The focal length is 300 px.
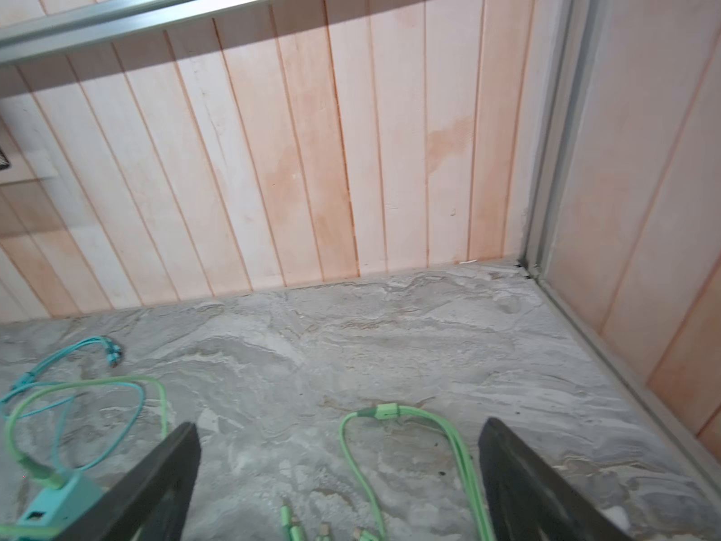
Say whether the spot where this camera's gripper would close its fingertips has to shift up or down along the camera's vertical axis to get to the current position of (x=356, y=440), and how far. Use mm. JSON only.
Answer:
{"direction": "down", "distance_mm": 104}

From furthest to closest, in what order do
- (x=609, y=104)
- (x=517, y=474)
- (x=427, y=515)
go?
(x=609, y=104) > (x=427, y=515) > (x=517, y=474)

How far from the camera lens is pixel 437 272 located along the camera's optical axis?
0.495 metres

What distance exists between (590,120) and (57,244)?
82.6 centimetres

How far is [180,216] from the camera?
476mm

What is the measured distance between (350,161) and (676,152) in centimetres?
34.0

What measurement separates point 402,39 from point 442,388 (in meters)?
0.391

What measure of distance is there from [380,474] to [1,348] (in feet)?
2.203

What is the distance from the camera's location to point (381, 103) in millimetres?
413

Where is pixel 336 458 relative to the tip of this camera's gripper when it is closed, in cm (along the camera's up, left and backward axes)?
(-11.5, 1.4, -18.9)

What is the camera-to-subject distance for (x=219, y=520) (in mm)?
251

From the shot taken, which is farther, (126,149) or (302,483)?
(126,149)

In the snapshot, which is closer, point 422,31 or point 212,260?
point 422,31

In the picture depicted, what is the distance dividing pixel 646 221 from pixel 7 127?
2.732 feet

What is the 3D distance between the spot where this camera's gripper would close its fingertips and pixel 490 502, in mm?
52

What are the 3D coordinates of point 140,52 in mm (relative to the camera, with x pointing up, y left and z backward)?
(269, 290, -367)

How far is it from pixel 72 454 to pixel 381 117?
53.1 centimetres

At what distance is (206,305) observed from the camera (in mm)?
496

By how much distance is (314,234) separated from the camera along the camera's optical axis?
19.75 inches

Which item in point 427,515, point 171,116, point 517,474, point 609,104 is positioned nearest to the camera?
point 517,474

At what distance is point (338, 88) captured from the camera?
0.401m

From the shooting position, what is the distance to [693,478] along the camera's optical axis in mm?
254

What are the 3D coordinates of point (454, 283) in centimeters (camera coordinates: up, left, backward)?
(-1.7, -13.6, -46.5)

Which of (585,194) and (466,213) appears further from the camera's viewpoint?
(466,213)

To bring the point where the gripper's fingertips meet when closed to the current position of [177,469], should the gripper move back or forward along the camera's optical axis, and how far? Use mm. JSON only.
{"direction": "back", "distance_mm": 18}

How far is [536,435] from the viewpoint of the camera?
286 mm

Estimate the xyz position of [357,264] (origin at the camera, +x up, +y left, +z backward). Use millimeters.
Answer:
(11, 9, -533)
